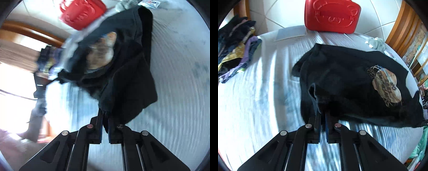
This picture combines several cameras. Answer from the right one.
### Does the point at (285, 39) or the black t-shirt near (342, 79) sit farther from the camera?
The point at (285, 39).

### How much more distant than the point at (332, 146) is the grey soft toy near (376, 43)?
203 mm.

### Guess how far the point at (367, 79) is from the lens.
182 mm.

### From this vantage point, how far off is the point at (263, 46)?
273 mm.

